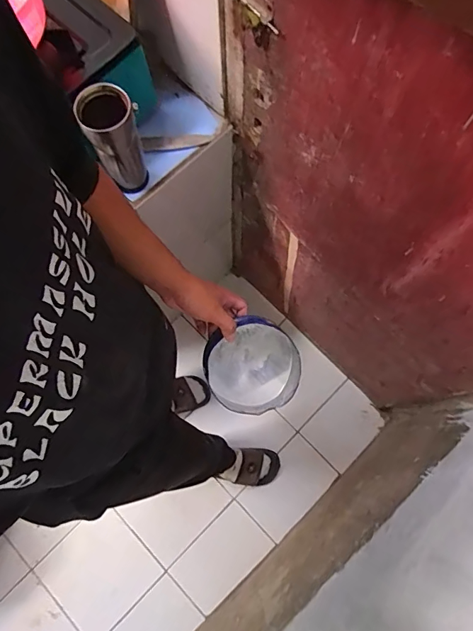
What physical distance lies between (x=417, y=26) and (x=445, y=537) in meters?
0.663

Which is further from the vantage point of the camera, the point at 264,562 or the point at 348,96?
the point at 264,562

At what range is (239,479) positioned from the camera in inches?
51.98

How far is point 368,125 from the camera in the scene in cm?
54.2

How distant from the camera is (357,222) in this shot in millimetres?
724

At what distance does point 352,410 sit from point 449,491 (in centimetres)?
66.1

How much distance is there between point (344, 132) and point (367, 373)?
796 mm

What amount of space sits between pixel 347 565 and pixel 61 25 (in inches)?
41.33

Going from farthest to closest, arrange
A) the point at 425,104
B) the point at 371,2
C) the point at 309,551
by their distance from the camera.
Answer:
the point at 309,551
the point at 425,104
the point at 371,2

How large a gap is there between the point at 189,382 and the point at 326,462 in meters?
0.508

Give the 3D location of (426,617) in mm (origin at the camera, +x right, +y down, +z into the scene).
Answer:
(236, 374, 529)

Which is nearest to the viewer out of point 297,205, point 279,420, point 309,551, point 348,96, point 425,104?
point 425,104

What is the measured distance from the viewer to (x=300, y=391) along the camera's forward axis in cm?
141.2

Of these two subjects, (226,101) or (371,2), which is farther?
(226,101)

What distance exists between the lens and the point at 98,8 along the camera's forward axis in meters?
0.663

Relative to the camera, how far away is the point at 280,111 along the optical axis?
2.173 feet

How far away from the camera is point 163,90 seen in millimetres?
819

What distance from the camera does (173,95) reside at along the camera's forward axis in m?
0.815

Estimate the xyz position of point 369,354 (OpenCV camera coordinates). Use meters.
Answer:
(0.337, 0.099, 1.076)

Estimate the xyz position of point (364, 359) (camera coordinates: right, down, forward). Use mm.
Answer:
(343, 117, 1143)

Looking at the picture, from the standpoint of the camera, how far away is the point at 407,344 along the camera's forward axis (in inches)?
35.18

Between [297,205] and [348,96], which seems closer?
[348,96]

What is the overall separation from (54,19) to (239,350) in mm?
584
